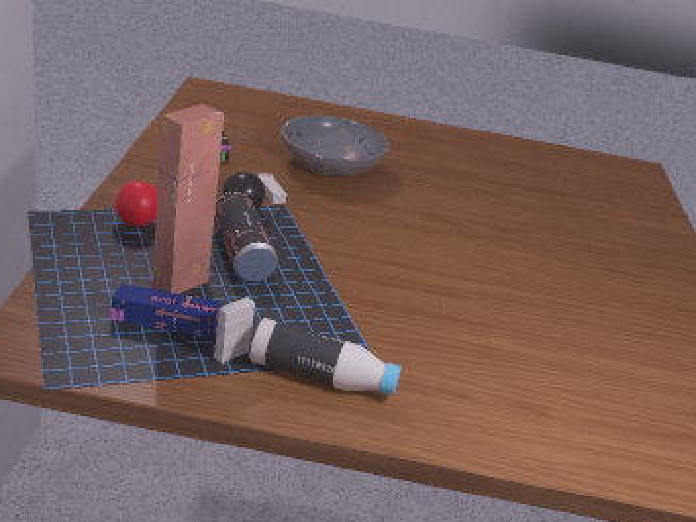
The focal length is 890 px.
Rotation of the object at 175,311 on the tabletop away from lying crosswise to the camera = 6°
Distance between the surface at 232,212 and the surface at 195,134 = 7 inches
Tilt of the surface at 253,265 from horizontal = 90°
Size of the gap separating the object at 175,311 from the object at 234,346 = 1 inch
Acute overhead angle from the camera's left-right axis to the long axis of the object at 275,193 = 66°
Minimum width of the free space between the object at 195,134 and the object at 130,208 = 4 inches
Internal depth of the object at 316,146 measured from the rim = 2 inches
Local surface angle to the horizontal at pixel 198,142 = 90°
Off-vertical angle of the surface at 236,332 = 0°
